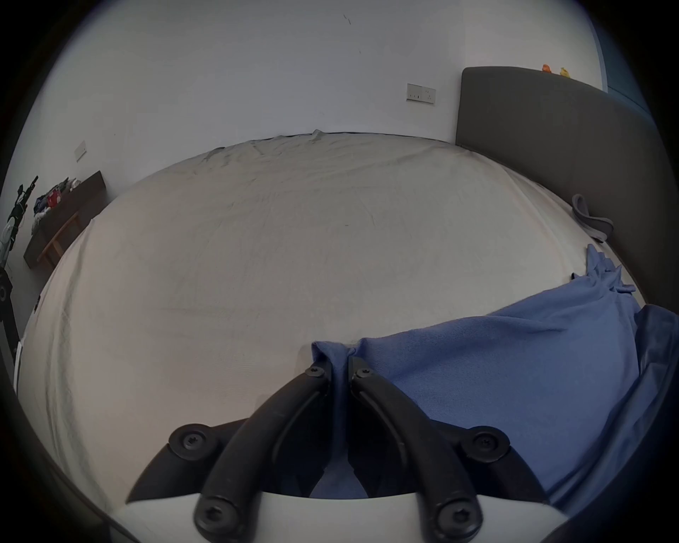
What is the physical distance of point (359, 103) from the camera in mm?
750

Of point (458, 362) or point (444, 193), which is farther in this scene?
point (444, 193)

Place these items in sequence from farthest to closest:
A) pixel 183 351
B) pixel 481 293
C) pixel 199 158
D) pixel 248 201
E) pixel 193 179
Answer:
pixel 199 158
pixel 193 179
pixel 248 201
pixel 481 293
pixel 183 351

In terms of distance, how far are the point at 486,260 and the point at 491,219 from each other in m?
0.115

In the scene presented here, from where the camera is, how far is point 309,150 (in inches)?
20.00

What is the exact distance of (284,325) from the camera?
0.130m

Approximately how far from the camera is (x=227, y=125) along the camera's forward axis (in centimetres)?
70.8

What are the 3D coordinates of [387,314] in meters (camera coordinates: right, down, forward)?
(0.033, 0.029, 0.135)

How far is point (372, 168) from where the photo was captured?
0.367 metres

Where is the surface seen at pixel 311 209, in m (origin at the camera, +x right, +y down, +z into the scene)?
(-0.035, -0.079, 0.241)

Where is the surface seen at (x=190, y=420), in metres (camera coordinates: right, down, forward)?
(-0.091, 0.090, 0.077)

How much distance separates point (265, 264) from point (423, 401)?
16.2cm

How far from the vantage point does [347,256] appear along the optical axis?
0.178m

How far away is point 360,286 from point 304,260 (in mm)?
56

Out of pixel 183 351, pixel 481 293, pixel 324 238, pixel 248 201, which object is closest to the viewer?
pixel 183 351

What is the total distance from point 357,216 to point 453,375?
0.609 ft

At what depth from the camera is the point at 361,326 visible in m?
0.129

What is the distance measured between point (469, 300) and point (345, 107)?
1.028m

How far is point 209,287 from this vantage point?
152 mm

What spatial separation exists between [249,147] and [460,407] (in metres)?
0.928

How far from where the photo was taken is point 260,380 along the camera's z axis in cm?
10.3

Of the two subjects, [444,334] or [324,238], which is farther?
[324,238]

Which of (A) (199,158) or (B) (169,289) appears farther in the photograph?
(A) (199,158)
